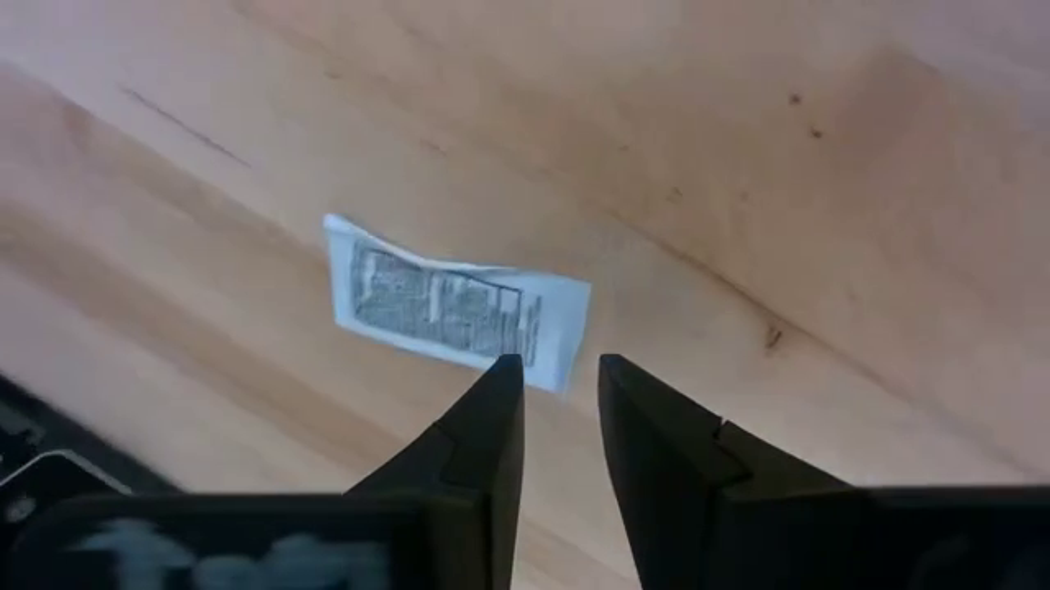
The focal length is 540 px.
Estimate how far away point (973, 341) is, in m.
0.094
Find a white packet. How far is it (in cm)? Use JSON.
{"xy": [461, 312], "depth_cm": 12.3}
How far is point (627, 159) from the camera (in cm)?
9.8
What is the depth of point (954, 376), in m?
0.098
